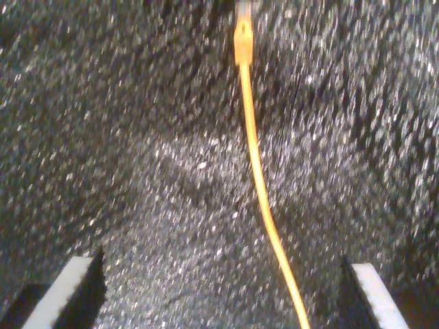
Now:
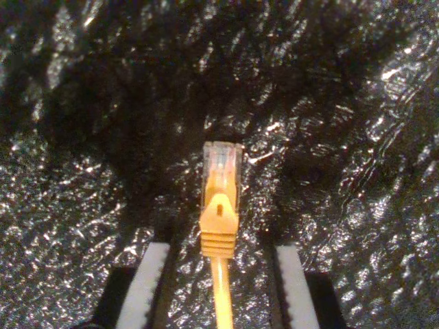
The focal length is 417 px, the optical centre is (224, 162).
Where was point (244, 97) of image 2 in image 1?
out of view
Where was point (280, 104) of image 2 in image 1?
out of view
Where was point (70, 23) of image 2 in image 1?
out of view
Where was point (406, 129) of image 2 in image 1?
out of view
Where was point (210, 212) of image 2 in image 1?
[238, 31]
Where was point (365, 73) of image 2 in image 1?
out of view
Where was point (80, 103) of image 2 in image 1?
out of view
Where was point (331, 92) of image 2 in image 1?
out of view
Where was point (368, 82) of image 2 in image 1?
out of view
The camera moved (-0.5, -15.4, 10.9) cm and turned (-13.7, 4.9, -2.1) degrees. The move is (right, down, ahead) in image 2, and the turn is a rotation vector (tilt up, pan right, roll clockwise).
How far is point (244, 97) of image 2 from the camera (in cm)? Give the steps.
In image 1: out of view, so can't triangulate
Estimated depth ≈ 11.8 cm
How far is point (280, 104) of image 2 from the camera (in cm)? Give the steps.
In image 1: out of view, so can't triangulate
Estimated depth ≈ 12.1 cm
